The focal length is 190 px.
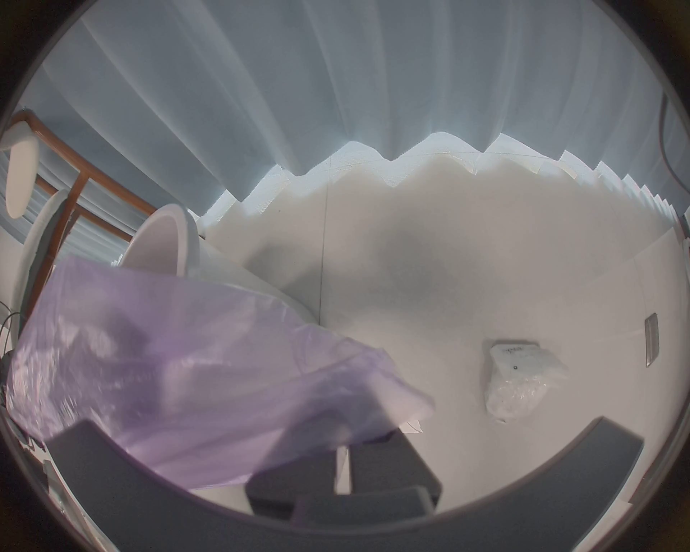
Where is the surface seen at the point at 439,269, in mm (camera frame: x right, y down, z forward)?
(149, -12, 273)

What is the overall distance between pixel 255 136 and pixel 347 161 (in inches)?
9.06

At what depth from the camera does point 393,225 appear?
1.054 feet

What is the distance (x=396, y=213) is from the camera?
12.92 inches

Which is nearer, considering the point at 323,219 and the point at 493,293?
the point at 493,293

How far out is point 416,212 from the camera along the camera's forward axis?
31.8cm

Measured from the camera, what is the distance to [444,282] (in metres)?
0.27

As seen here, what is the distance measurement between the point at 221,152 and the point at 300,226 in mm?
256

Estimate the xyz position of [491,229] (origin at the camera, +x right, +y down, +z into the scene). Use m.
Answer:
(0.256, -0.082, 0.267)

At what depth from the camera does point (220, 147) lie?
12.02 inches

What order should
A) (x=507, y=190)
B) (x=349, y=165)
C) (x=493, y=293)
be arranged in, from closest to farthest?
1. (x=493, y=293)
2. (x=507, y=190)
3. (x=349, y=165)

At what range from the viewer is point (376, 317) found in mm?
276

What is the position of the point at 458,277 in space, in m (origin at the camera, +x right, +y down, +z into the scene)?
(0.175, 0.001, 0.260)

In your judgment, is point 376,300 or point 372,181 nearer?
point 376,300

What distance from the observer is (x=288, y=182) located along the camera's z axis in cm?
44.7

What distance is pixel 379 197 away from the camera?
35.1cm

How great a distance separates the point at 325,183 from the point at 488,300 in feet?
1.32

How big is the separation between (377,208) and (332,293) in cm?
18.2

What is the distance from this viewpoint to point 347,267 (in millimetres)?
318

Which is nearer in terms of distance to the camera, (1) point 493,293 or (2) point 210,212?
(1) point 493,293

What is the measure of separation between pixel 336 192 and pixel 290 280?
21.5 cm

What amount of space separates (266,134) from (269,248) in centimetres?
24.5

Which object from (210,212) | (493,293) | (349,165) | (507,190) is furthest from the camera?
(210,212)
